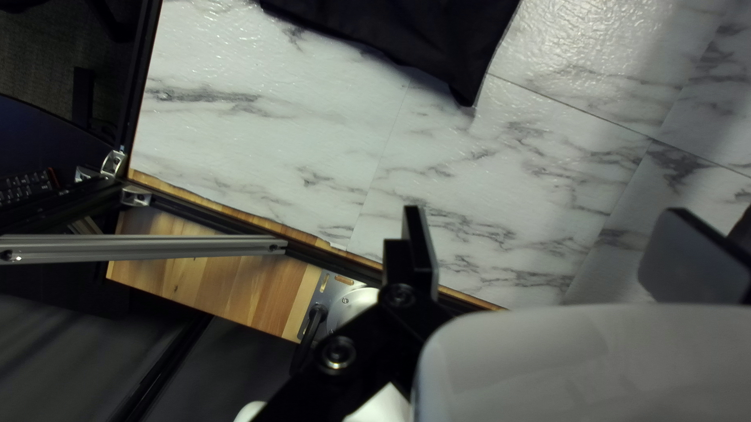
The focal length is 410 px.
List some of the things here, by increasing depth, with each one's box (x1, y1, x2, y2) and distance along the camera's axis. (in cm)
1. black cloth: [260, 0, 519, 106]; 47.2 cm
2. metal corner bracket: [120, 185, 152, 207]; 53.0 cm
3. metal corner bracket: [101, 150, 127, 178]; 54.1 cm
4. black keyboard: [0, 168, 59, 207]; 74.6 cm

